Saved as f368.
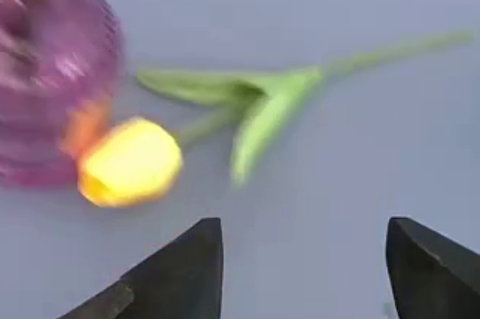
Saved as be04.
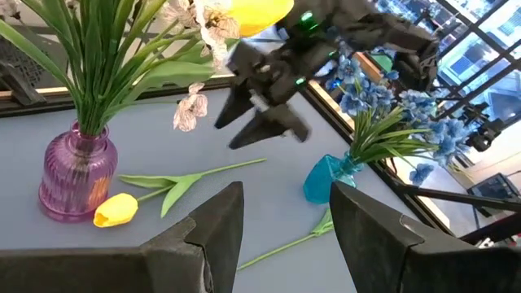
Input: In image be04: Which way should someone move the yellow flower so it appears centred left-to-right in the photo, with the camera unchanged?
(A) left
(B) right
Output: (B)
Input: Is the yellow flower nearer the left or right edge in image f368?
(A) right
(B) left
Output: (B)
